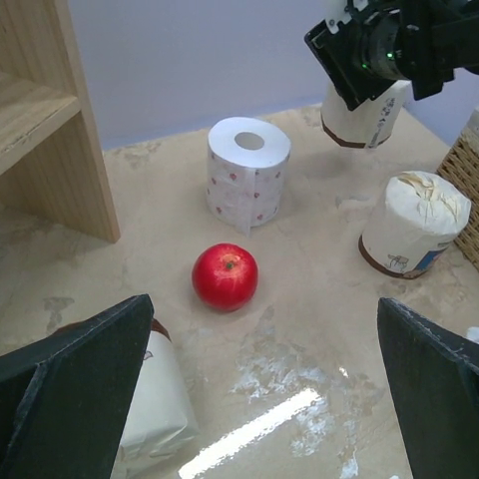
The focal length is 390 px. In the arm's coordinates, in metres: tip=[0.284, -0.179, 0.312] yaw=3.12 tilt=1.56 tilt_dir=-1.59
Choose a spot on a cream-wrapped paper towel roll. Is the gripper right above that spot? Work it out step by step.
Cream-wrapped paper towel roll: at (421, 212)
Where the gripper would land: (226, 469)
Offset right in the picture ≈ 0.207 m
Offset up in the picture ≈ 0.260 m
Picture right, in the arm's axes = (cos(yaw), sin(yaw)) = (cos(3.12), sin(3.12)) = (-1.000, 0.022)
Picture up, in the arm's axes = (-sin(yaw), cos(yaw)) = (-0.022, -1.000)
Move = offset right · picture right + offset up · picture up = 0.207 · (-1.000, 0.022) + 0.260 · (-0.022, -1.000) = (-0.213, -0.255) m
Goal = tip + move = (0.284, -0.179) + (-0.213, -0.255) = (0.071, -0.434) m
Length of the move = √((-0.213)² + (-0.255)²) = 0.332 m
Lined up (within 0.02 m)? 0.332 ≥ 0.02, so no
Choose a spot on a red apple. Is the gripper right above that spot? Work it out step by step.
Red apple: at (226, 269)
Where the gripper would land: (226, 469)
Offset right in the picture ≈ -0.020 m
Offset up in the picture ≈ 0.181 m
Picture right, in the arm's axes = (cos(yaw), sin(yaw)) = (cos(3.12), sin(3.12)) = (-1.000, 0.022)
Picture up, in the arm's axes = (-sin(yaw), cos(yaw)) = (-0.022, -1.000)
Move = offset right · picture right + offset up · picture up = -0.020 · (-1.000, 0.022) + 0.181 · (-0.022, -1.000) = (0.016, -0.181) m
Goal = tip + move = (0.284, -0.179) + (0.016, -0.181) = (0.300, -0.360) m
Length of the move = √(0.016² + (-0.181)²) = 0.182 m
Lined up (within 0.02 m)? 0.182 ≥ 0.02, so no
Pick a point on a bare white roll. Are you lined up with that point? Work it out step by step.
Bare white roll: at (248, 149)
Where the gripper would land: (226, 469)
Offset right in the picture ≈ -0.008 m (measured in the arm's xy plane; from this camera angle, the point appears right of the landing spot)
Offset up in the picture ≈ 0.360 m
Picture right, in the arm's axes = (cos(yaw), sin(yaw)) = (cos(3.12), sin(3.12)) = (-1.000, 0.022)
Picture up, in the arm's axes = (-sin(yaw), cos(yaw)) = (-0.022, -1.000)
Move = offset right · picture right + offset up · picture up = -0.008 · (-1.000, 0.022) + 0.360 · (-0.022, -1.000) = (0.000, -0.360) m
Goal = tip + move = (0.284, -0.179) + (0.000, -0.360) = (0.284, -0.539) m
Length of the move = √(0.000² + (-0.360)²) = 0.360 m
Lined up (within 0.02 m)? 0.360 ≥ 0.02, so no
